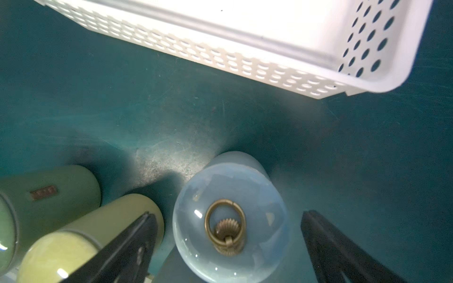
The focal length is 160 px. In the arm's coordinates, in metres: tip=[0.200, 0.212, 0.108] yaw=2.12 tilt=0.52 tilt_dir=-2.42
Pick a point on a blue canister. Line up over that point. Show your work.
Blue canister: pixel (227, 186)
Where the gripper would land: (227, 223)
Error right in the picture ≈ -0.001 m
Error up in the picture ≈ 0.019 m
Picture right, in the arm's axes = (cos(yaw), sin(yaw)) = (cos(2.12), sin(2.12)) = (-0.522, 0.853)
Picture up, in the arm's axes = (-sin(yaw), cos(yaw)) = (-0.853, -0.522)
Move = error right × picture right + error up × picture up = -0.001 × (-0.522, 0.853) + 0.019 × (-0.853, -0.522) = (-0.016, -0.011) m
Goal = tip + move = (0.200, 0.212) + (-0.016, -0.011) = (0.184, 0.201) m
Length of the move = √((-0.016)² + (-0.011)²) = 0.019 m
Already lined up (within 0.02 m)? 0.019 < 0.02, so yes
